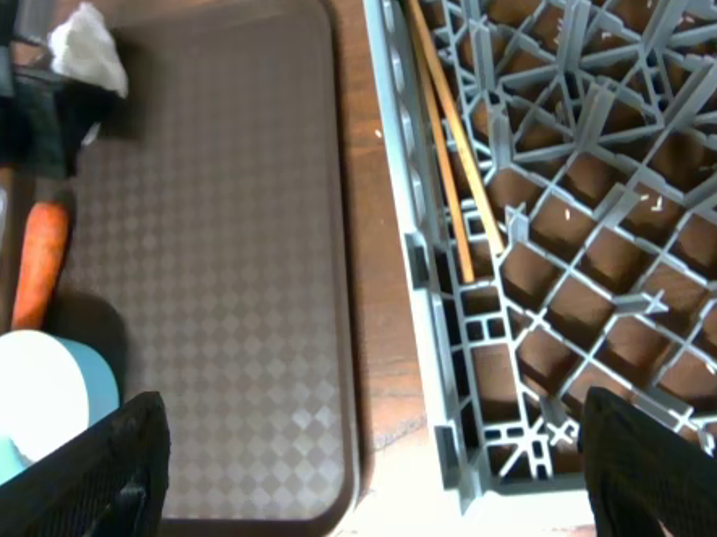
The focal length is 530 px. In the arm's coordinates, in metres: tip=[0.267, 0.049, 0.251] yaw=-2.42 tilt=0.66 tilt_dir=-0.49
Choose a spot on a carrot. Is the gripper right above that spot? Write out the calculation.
Carrot: at (47, 228)
Spot straight below the gripper: (482, 367)
Error right in the picture ≈ -0.339 m
Error up in the picture ≈ 0.100 m
Picture right, in the arm's axes = (cos(yaw), sin(yaw)) = (cos(-2.42), sin(-2.42)) = (-0.751, -0.661)
Picture up, in the arm's axes = (-sin(yaw), cos(yaw)) = (0.661, -0.751)
Move = error right · picture right + error up · picture up = -0.339 · (-0.751, -0.661) + 0.100 · (0.661, -0.751) = (0.321, 0.149) m
New position = tip + move = (0.267, 0.049) + (0.321, 0.149) = (0.588, 0.198) m
Length of the move = √(0.321² + 0.149²) = 0.354 m
Lined up (within 0.02 m)? 0.354 ≥ 0.02, so no
